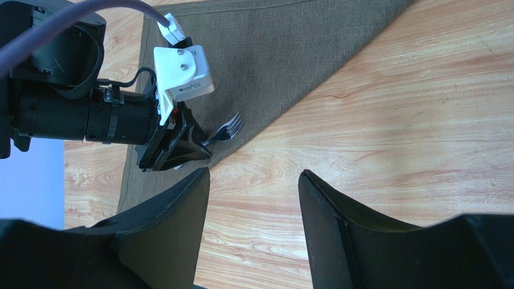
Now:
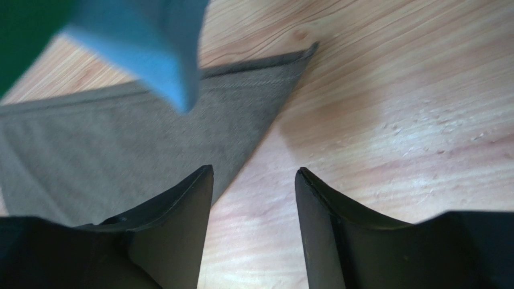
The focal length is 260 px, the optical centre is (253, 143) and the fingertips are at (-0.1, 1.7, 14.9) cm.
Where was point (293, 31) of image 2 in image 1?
out of view
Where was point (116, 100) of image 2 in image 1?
[257, 4]
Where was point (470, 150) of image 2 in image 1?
out of view
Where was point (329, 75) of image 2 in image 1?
out of view
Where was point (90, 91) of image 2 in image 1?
out of view
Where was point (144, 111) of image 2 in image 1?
[278, 13]
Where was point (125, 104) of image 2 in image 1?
[264, 7]
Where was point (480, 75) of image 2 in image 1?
out of view
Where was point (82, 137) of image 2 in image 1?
[218, 31]
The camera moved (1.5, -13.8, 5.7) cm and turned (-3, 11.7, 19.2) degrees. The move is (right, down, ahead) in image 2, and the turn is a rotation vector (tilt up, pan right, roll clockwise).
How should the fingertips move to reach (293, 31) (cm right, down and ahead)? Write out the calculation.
In image 1: out of view, so can't triangulate
Estimated depth ≈ 18.8 cm
Right of the camera = (x - centre x) * depth / focal length = (293 - 253) * 18.8 / 260 = 2.9 cm
Down from the camera = (y - centre y) * depth / focal length = (31 - 143) * 18.8 / 260 = -8.1 cm
From the fingertips = (right, down, depth) - fingertips = (2.9, -8.1, 18.8) - (-0.1, 1.7, 14.9) = (3.0, -9.8, 3.9) cm
Between the fingers? no
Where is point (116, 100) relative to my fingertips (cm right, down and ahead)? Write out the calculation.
In image 1: (257, 4)
Lens distortion: small
With the camera's turn undone = (257, 4) rotated by (3, -11.7, -19.2) degrees = (152, -3)
Disparity in y = -3 - 100 = -103 px
Pixels from centre = -3 - 143 = -146 px
Depth = (focal length * move down - pixels from centre * move ahead) / disparity = (260 * (-13.8) - (-146) * 5.7) / (-103) = (-3588 - (-832.2)) / (-103) = -2755.8 / (-103) = 26.8 cm
Right of the camera ≈ -14.3 cm
Down from the camera ≈ -4.4 cm
From the fingertips = (right, down, depth) - fingertips = (-14.3, -4.4, 26.8) - (-0.1, 1.7, 14.9) = (-14.2, -6.1, 11.9) cm
Between the fingers? no
